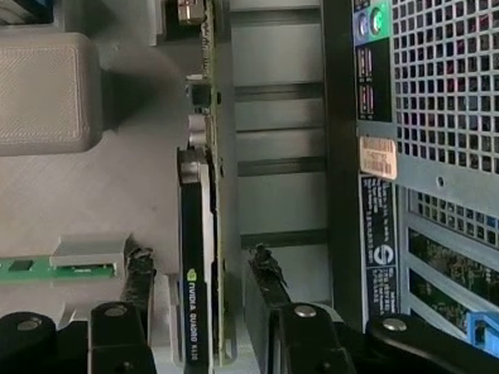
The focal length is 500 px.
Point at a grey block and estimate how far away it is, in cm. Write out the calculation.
Location: (34, 92)
Endpoints: (34, 33), (41, 154)
Size in pixels = √((41 - 34)² + (154 - 33)²) = 121 px
Actual size ≈ 2.9 cm
Depth = focal length · actual size / size in pixels = 500 · 2.9 / 121 = 12.0 cm
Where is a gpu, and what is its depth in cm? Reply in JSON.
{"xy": [204, 130], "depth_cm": 18.7}
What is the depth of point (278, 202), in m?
0.268
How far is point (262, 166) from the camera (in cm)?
26.7
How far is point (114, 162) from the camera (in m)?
0.260
